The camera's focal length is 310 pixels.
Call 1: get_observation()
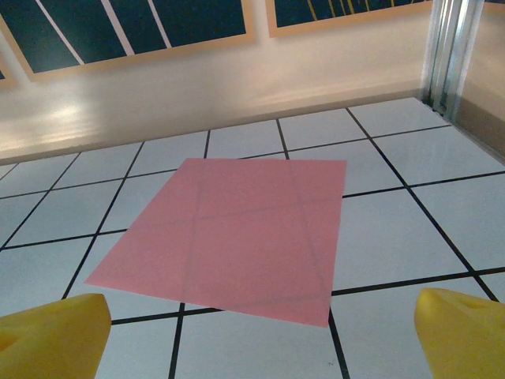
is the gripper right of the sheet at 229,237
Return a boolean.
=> true
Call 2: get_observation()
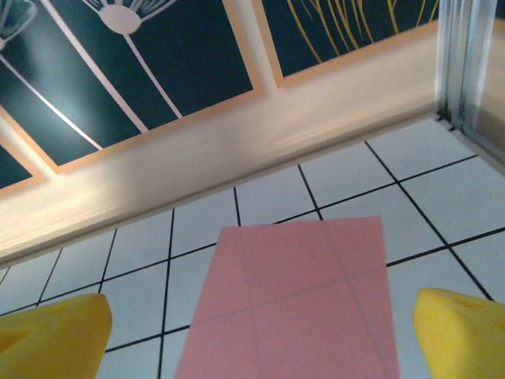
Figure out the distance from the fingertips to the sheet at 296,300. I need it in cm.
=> approx. 22.8 cm
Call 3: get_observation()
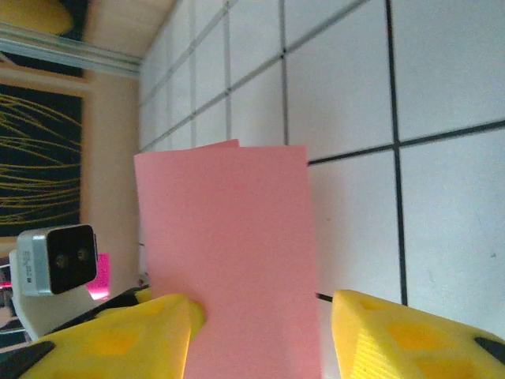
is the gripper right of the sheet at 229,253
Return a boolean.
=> true
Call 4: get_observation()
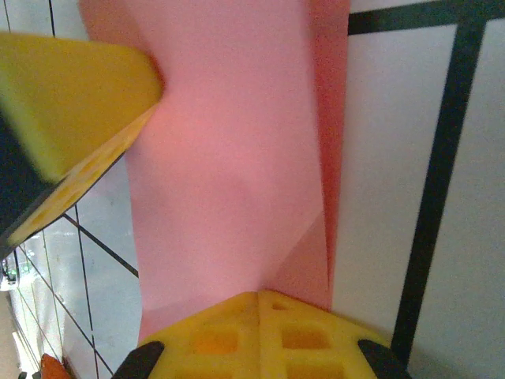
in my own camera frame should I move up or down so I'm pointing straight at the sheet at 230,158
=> up
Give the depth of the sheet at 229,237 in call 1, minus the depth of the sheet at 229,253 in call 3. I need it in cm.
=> 8.7 cm
